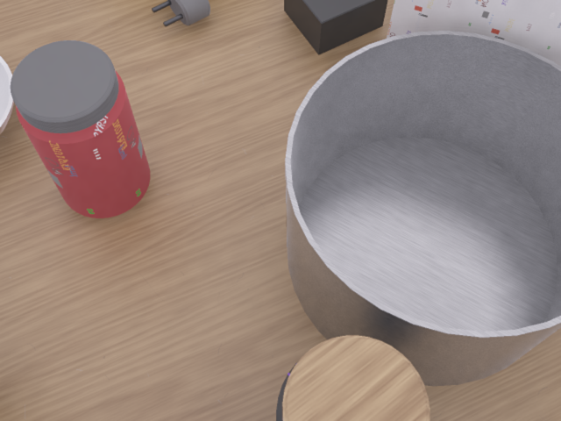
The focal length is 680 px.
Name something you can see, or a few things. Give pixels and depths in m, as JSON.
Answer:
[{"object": "pot", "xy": [430, 201], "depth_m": 0.498}, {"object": "jar", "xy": [81, 127], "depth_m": 0.396}, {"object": "charger", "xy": [185, 10], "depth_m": 0.560}]

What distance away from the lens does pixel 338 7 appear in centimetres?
54.0

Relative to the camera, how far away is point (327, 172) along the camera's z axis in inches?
20.03

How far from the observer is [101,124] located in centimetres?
40.4

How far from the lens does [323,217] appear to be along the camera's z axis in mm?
491

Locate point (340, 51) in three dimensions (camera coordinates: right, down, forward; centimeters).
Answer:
(5.0, -13.4, 56.9)

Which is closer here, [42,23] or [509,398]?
[509,398]

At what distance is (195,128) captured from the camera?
53.1 centimetres

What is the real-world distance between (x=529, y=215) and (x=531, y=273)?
4.6 cm

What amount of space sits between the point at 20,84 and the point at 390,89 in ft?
0.79

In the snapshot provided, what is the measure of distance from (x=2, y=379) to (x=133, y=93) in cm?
23.9

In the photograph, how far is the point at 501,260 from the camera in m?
0.48

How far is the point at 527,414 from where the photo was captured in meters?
0.43

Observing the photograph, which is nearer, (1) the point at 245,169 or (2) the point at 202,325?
(2) the point at 202,325

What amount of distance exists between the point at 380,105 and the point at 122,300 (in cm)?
22.6

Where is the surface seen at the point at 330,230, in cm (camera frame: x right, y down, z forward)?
(3.6, 1.4, 48.6)

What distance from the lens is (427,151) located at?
51.8cm

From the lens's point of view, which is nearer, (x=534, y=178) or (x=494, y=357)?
(x=494, y=357)
